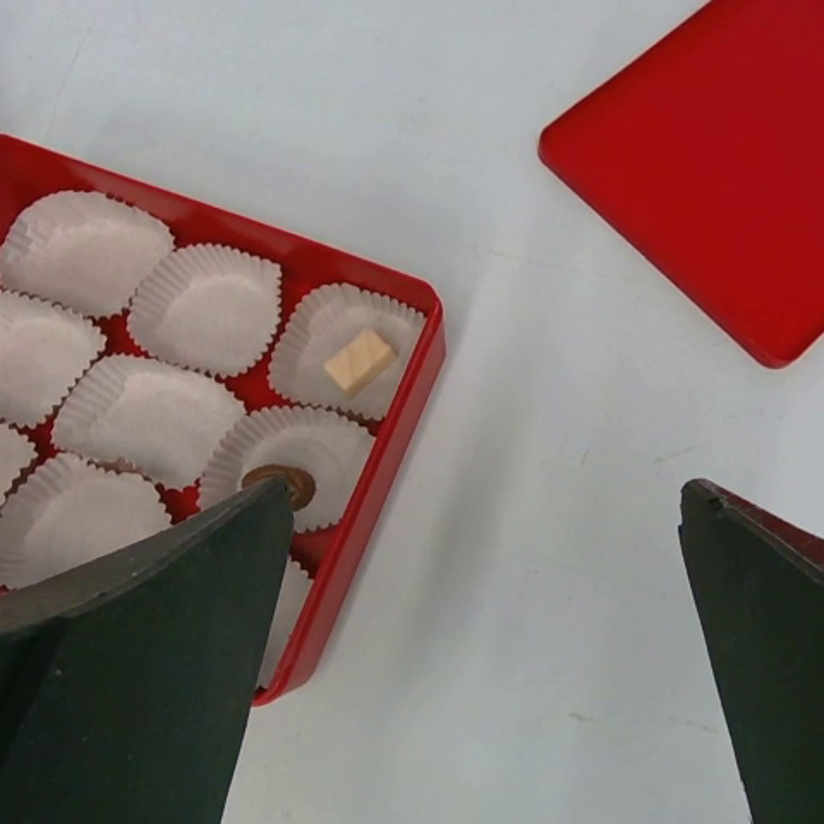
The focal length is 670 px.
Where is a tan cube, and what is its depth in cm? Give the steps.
Position in the image: (368, 356)
Endpoints: (336, 381), (384, 341)
Span in pixels = √((384 − 336)² + (381 − 341)²) = 62 px
Physical span ≈ 3.2 cm
Depth = focal length × physical span ÷ span in pixels = 670 × 3.2 ÷ 62 = 34.6 cm
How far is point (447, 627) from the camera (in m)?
0.33
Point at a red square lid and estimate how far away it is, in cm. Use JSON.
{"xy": [776, 150], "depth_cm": 41.1}
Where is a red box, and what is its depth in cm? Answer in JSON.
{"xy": [9, 172], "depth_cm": 34.5}
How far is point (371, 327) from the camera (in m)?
0.36
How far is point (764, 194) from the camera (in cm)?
40.2
